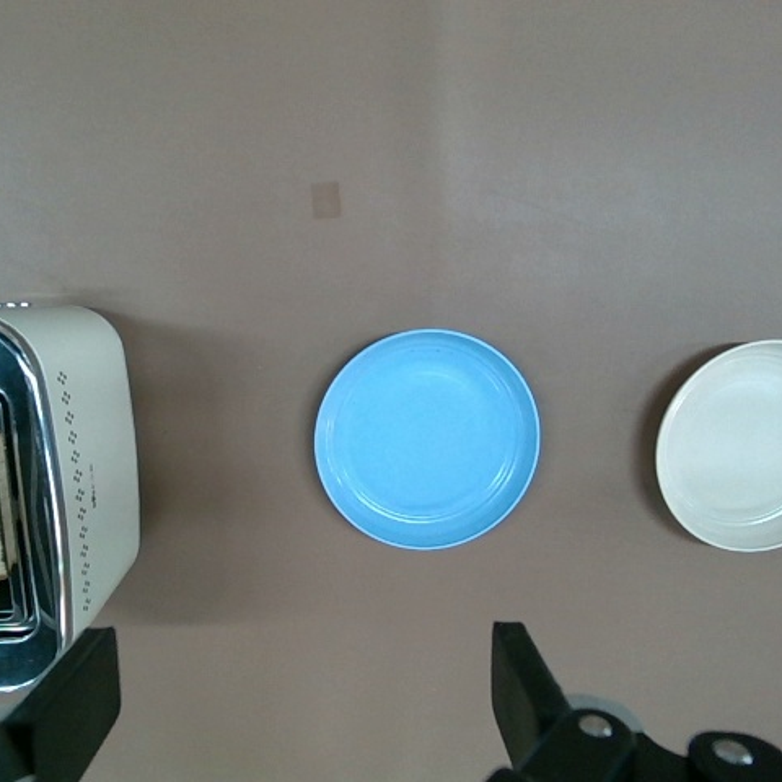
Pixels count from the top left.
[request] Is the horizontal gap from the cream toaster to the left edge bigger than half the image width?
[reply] No.
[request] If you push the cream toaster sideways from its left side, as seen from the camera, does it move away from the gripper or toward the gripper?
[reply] Toward the gripper.
